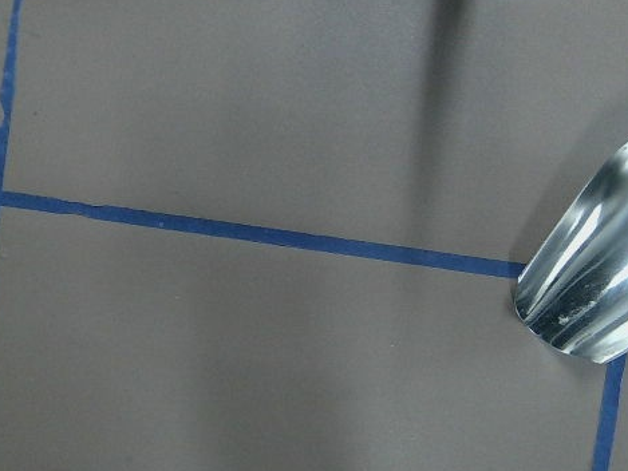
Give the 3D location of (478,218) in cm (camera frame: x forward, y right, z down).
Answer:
(38.0, 10.0, -1.0)

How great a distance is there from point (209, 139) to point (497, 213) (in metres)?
0.184

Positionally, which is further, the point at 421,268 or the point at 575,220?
the point at 421,268

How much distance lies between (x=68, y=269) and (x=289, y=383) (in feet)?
0.526

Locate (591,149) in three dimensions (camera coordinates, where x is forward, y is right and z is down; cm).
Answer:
(37.6, 16.6, -5.2)

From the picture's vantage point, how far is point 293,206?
1.274 feet

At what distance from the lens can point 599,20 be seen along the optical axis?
37.7 centimetres

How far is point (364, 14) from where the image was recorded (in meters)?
0.388

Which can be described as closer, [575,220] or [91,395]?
[575,220]

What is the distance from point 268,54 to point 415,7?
3.73 inches

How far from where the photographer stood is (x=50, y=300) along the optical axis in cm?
39.8

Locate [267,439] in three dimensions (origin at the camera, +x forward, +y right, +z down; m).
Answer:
(0.386, -0.030, 0.129)

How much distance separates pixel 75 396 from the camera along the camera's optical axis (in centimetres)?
39.6

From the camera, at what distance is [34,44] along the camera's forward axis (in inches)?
15.87

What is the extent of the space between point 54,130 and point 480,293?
0.289 metres

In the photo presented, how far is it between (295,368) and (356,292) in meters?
0.062

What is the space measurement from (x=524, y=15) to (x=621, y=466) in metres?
0.279

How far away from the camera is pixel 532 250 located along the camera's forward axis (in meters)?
0.377

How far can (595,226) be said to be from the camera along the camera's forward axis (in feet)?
1.153

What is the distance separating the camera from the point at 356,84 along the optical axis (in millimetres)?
387

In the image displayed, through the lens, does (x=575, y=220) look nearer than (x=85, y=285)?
Yes
